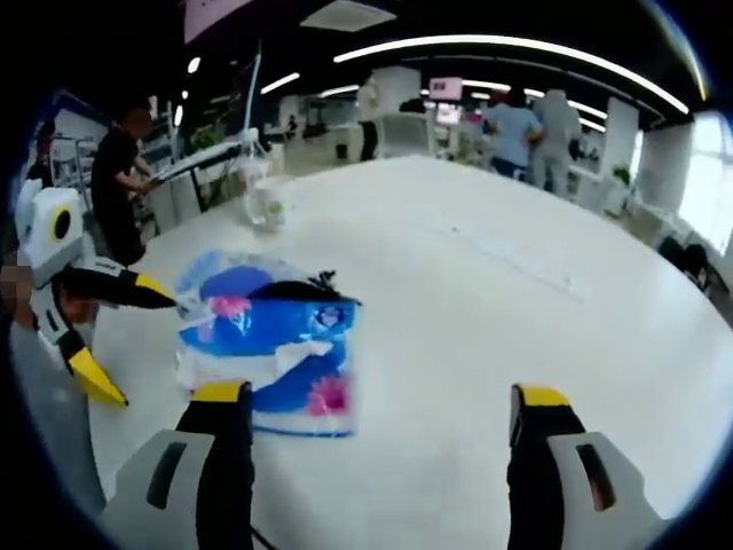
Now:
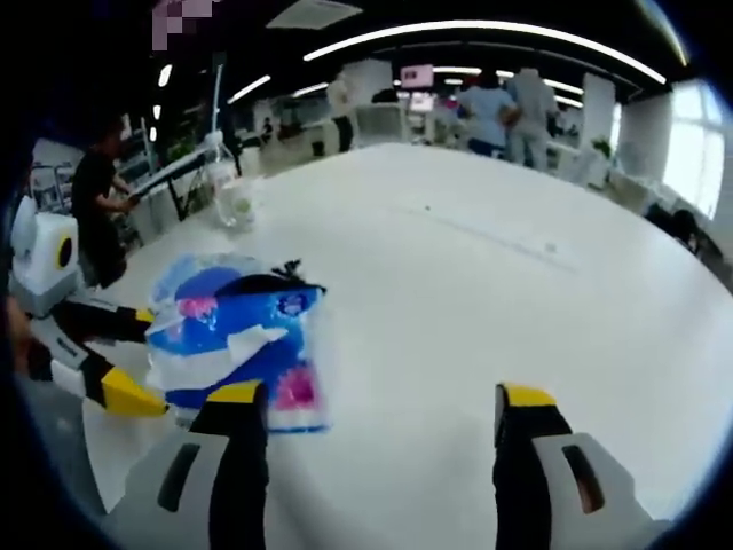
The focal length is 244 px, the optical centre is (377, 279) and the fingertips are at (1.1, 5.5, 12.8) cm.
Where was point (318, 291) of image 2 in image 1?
[355, 306]
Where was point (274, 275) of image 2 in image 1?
[309, 284]
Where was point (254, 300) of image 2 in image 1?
[289, 307]
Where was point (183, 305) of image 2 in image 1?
[216, 303]
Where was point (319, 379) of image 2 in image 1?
[350, 390]
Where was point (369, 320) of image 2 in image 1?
[399, 336]
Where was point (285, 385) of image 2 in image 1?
[318, 392]
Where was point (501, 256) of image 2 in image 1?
[521, 282]
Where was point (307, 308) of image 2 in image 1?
[344, 321]
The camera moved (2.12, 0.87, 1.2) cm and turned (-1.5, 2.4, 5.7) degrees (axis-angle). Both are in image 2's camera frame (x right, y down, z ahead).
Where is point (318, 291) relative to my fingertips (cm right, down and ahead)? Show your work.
Same point in image 1: (355, 306)
Lens distortion: small
With the camera's turn undone = (355, 306) rotated by (1.5, -2.4, -5.7) degrees = (347, 302)
Parallax in x = 347 − 318 = 29 px
Pixels from centre = 347 − 377 = -30 px
Depth = (focal length × move right − pixels from centre × move ahead) ÷ parallax = (244 × 2.12 − (-30) × 1.2) ÷ 29 = (517.28 − (-36)) ÷ 29 = 553.28 ÷ 29 = 19.1 cm
Right of the camera = (x − centre x) × depth ÷ focal length = (318 − 377) × 19.1 ÷ 244 = -4.6 cm
Down from the camera = (y − centre y) × depth ÷ focal length = (291 − 279) × 19.1 ÷ 244 = 0.9 cm
From the fingertips = (right, down, depth) − fingertips = (-4.6, 0.9, 19.1) − (1.1, 5.5, 12.8) = (-5.7, -4.6, 6.3) cm
If I closed now, would that point be between the fingertips? no
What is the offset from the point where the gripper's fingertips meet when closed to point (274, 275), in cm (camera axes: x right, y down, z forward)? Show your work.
Same point in image 1: (309, 284)
Lens distortion: too large to triangulate
Estimated depth ≈ 21.5 cm
Right of the camera ≈ -9.8 cm
Down from the camera ≈ -0.4 cm
From the fingertips = (right, down, depth) − fingertips = (-9.8, -0.4, 21.5) − (1.1, 5.5, 12.8) = (-10.9, -5.9, 8.7) cm
If I closed now, would that point be between the fingertips? no
